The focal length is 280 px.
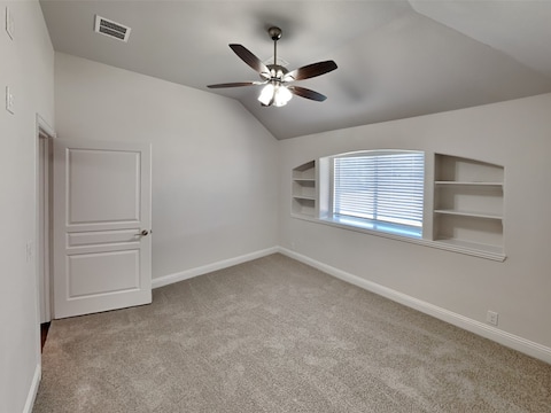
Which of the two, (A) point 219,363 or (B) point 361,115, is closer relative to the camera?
(A) point 219,363

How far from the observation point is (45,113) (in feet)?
9.16

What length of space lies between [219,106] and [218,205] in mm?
1590

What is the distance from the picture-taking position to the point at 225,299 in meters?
3.59

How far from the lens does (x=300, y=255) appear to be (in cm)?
508

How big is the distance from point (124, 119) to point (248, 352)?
313cm

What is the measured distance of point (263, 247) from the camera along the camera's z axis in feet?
17.8

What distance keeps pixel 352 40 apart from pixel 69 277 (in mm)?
3821

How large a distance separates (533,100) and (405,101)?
3.61 feet

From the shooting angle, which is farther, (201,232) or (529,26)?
(201,232)

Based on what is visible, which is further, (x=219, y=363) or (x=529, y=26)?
(x=219, y=363)

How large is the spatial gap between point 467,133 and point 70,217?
4.29m

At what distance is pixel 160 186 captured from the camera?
406 cm

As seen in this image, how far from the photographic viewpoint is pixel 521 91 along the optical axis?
221cm

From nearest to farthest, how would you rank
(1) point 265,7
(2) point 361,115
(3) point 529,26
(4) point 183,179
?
1. (3) point 529,26
2. (1) point 265,7
3. (2) point 361,115
4. (4) point 183,179

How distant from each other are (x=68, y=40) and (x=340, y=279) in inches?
169

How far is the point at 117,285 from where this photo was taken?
3459mm

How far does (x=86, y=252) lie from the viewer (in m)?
3.33

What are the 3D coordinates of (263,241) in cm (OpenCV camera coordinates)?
(-20, 67, 542)

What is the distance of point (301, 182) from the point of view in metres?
5.35

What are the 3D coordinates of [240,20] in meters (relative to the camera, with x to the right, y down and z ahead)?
(-0.28, -1.58, 2.42)

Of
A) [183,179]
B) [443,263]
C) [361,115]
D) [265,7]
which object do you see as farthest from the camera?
[183,179]

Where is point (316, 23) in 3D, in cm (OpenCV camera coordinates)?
(35, -154, 234)
